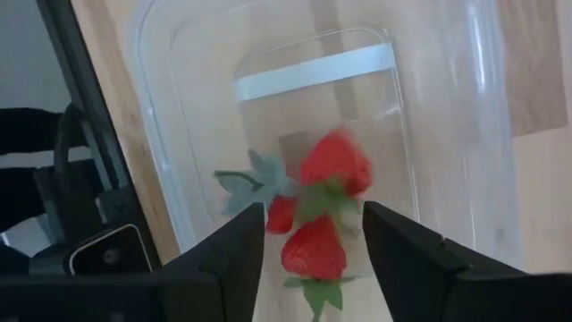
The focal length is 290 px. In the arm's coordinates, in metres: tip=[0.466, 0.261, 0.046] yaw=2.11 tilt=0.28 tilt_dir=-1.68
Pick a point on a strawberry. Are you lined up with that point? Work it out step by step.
Strawberry: pixel (315, 249)
Where the gripper would land: (322, 188)
Offset right in the picture ≈ -0.002 m
Offset up in the picture ≈ -0.027 m
Picture right, in the arm's axes = (cos(yaw), sin(yaw)) = (cos(2.11), sin(2.11)) = (-0.513, 0.858)
Picture up, in the arm's axes = (-sin(yaw), cos(yaw)) = (-0.858, -0.513)
Move = offset right × picture right + offset up × picture up = -0.002 × (-0.513, 0.858) + (-0.027) × (-0.858, -0.513) = (0.024, 0.012) m
Target = tip + move = (0.466, 0.261) + (0.024, 0.012) = (0.490, 0.273) m
Length of the move = √(0.024² + 0.012²) = 0.027 m
Lined up (within 0.02 m)? 0.027 ≥ 0.02, so no
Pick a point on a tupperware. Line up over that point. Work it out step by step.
Tupperware: pixel (447, 134)
Where the gripper would land: (322, 188)
Offset right in the picture ≈ 0.058 m
Offset up in the picture ≈ 0.026 m
Picture right, in the arm's axes = (cos(yaw), sin(yaw)) = (cos(2.11), sin(2.11)) = (-0.513, 0.858)
Picture up, in the arm's axes = (-sin(yaw), cos(yaw)) = (-0.858, -0.513)
Move = offset right × picture right + offset up × picture up = 0.058 × (-0.513, 0.858) + 0.026 × (-0.858, -0.513) = (-0.052, 0.036) m
Target = tip + move = (0.466, 0.261) + (-0.052, 0.036) = (0.414, 0.297) m
Length of the move = √((-0.052)² + 0.036²) = 0.063 m
Already lined up (within 0.02 m)? 0.063 ≥ 0.02, so no
